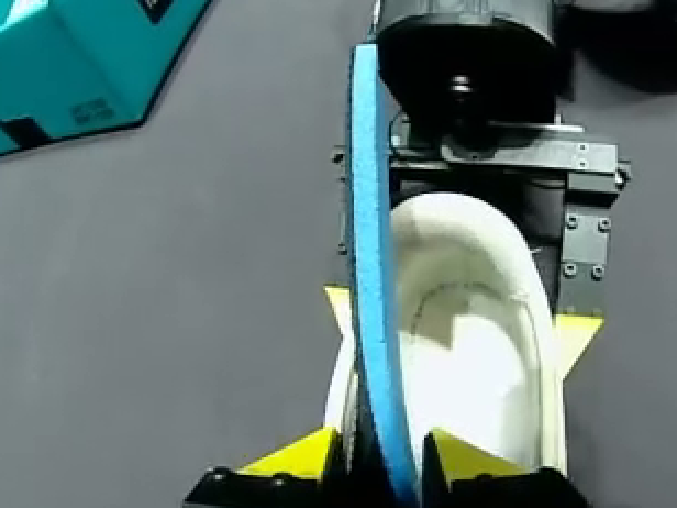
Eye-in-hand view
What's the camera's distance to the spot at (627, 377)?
19.5 centimeters

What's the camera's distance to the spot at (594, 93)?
27.3 centimeters

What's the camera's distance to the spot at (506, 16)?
12.3 centimeters

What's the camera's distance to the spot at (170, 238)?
30.6 centimeters

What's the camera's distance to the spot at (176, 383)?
25.8 centimeters

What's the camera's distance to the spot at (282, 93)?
34.0 centimeters

